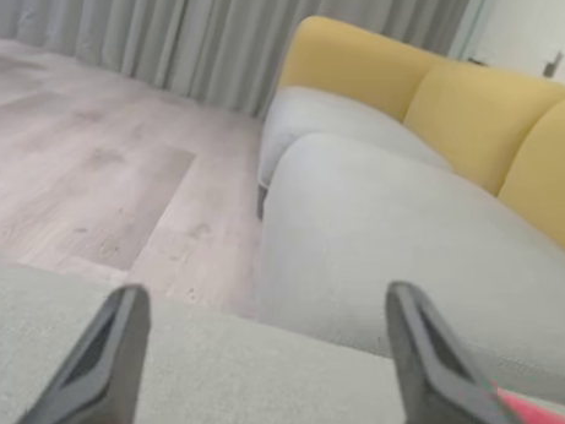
Quick one: pixel x=246, y=80 nearer the lens than pixel x=66, y=140?
[a] No
[b] Yes
a
Quick one: pixel x=162, y=23 nearer the lens than pixel x=516, y=63?
[a] Yes
[b] No
b
Quick one: pixel x=239, y=199 nearer the lens than pixel x=308, y=365?
[a] No
[b] Yes
a
How far do you reckon pixel x=246, y=80 is from pixel x=66, y=140?
[a] 1.0 m
[b] 3.5 m
[c] 0.5 m
[d] 1.8 m
d
Distance from camera to pixel x=278, y=33: does it exceed 8.3 m?
[a] Yes
[b] No
b
Give the 3D distance separating pixel x=162, y=23 and pixel x=278, y=33.
[a] 0.7 m
[b] 1.5 m
[c] 1.0 m
a
How far is pixel x=308, y=365 to pixel x=239, y=199?
[a] 2.7 m
[b] 1.6 m
b
